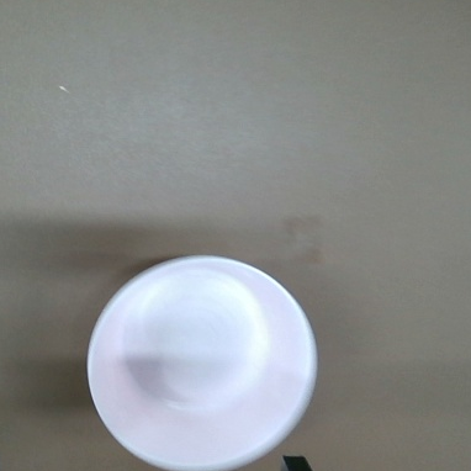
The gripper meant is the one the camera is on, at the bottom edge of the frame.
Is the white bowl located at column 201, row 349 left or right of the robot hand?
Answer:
Confirmed: right.
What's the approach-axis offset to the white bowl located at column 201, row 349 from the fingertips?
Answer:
Around 0.137 meters to go.
